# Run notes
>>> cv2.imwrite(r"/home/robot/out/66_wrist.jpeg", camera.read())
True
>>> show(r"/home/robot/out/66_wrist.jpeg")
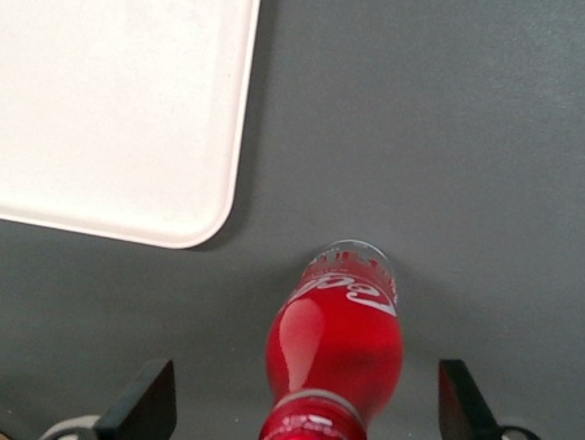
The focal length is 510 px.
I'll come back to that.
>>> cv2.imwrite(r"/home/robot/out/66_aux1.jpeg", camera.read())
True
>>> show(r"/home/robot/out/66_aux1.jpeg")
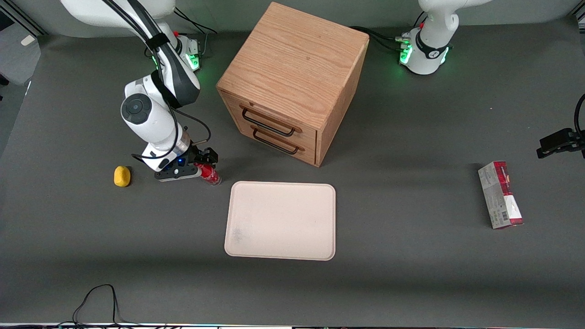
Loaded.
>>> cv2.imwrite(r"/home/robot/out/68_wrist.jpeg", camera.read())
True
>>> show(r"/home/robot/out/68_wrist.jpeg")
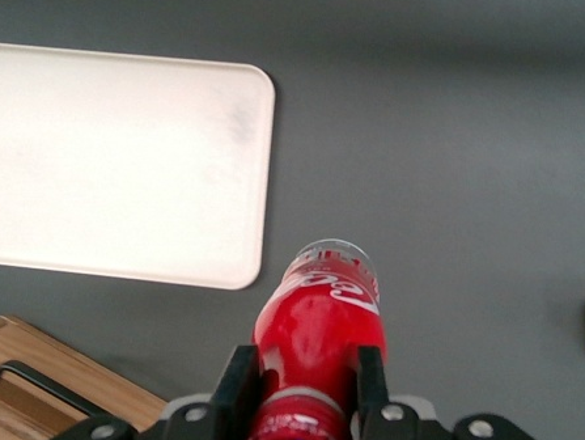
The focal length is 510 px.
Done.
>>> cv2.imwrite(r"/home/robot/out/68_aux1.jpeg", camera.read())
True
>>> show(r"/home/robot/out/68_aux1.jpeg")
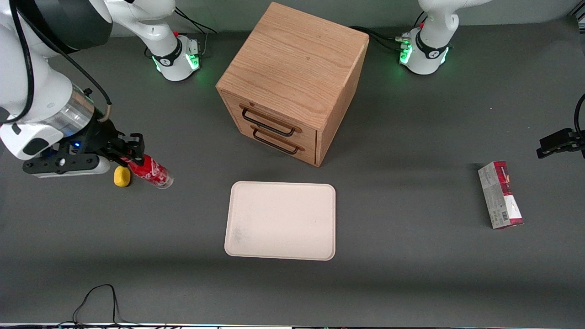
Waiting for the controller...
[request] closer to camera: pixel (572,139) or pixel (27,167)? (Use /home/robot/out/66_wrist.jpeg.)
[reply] Pixel (572,139)
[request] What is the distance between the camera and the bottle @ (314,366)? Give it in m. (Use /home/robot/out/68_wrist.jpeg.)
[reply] 0.147 metres
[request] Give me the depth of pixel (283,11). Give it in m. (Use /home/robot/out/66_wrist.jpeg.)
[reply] 0.283 metres
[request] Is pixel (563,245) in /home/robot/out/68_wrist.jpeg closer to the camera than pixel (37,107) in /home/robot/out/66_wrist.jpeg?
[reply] Nope
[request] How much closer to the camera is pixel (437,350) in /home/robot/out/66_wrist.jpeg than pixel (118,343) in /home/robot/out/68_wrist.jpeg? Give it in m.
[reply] 0.358 metres
